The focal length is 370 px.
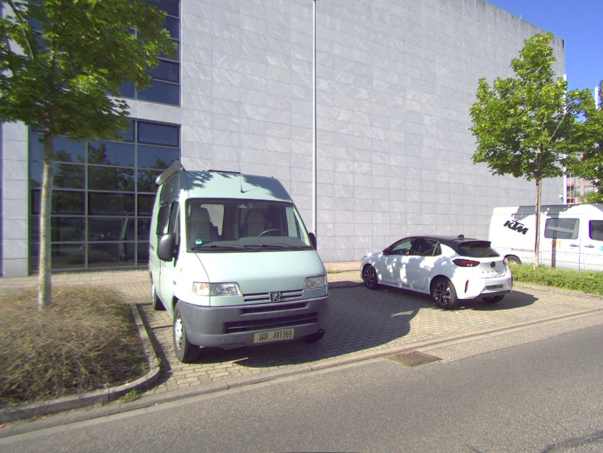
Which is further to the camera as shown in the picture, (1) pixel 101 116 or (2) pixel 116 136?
(2) pixel 116 136

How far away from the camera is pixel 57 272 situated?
41.2 feet

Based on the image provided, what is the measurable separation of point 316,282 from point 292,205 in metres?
1.50

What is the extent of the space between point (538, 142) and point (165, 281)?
11098 mm

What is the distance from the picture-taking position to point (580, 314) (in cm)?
681

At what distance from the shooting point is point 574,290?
9009 mm

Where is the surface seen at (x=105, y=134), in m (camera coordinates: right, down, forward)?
(-3.18, -1.44, 6.26)

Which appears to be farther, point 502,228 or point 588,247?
point 502,228

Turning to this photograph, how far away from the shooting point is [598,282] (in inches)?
352

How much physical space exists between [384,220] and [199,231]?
14422 millimetres

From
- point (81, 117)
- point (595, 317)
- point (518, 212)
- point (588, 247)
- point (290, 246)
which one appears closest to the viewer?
point (290, 246)

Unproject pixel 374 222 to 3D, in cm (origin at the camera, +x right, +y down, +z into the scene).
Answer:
(375, -18, 1884)

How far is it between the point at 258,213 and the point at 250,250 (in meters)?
1.79

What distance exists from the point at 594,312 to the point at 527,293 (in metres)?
2.00

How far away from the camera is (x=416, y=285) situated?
8178 millimetres

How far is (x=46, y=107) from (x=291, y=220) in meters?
3.66

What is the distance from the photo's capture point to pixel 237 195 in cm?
550

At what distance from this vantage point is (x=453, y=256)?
7.47 metres

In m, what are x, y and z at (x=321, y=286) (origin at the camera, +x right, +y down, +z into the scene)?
(0.26, 0.73, 4.72)

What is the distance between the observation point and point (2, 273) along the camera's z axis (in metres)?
12.1

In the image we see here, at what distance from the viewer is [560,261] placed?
11.4 m

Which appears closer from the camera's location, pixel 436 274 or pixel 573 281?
pixel 436 274

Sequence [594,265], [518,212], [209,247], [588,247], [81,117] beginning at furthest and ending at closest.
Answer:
1. [518,212]
2. [588,247]
3. [594,265]
4. [81,117]
5. [209,247]
